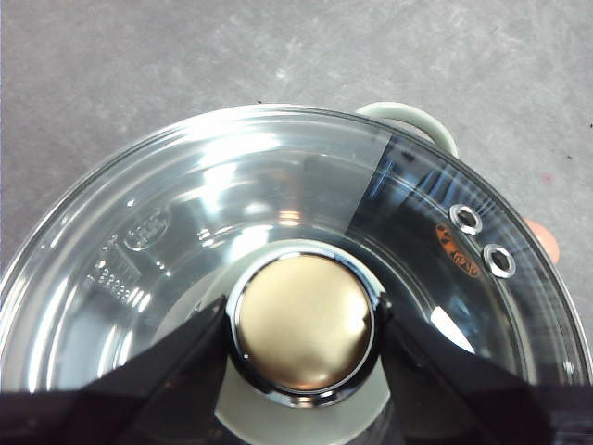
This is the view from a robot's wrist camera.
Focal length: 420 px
What's the range from the camera to the surface at [185, 236] in cm?
22.9
Is the seated lid at [186, 231] nearer the camera than the surface at [558, 29] is? (Y/N)
Y
Figure out the depth difference between the surface at [353, 97] and the closer surface at [56, 378]
Measure in cm.
22.2
Is the surface at [415, 258] nearer than 60 cm to the camera or not? (Y/N)
Y
I need the actual distance from the surface at [56, 378] to the seated lid at [186, 231], not the on-screen one. Measure in cm.
8.9
What distance is the surface at [45, 332] from the camera at in cm?
17.8
In this photo, does the surface at [134, 64] lie less than 70 cm from the point the shot was taken from? (Y/N)
Y
